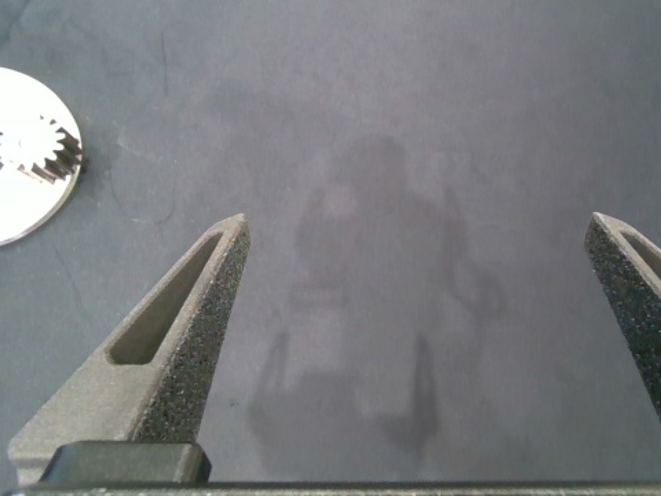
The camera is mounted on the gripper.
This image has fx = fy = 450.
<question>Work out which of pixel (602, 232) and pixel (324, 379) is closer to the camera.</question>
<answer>pixel (602, 232)</answer>
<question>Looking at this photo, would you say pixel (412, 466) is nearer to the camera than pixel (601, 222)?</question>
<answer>no</answer>
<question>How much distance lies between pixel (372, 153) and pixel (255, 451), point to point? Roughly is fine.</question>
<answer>235 mm</answer>
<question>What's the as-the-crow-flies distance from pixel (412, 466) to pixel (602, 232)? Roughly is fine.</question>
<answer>254 mm</answer>
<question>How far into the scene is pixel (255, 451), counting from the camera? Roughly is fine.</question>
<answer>307 mm</answer>
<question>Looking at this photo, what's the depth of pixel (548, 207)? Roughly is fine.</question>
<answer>356 mm</answer>
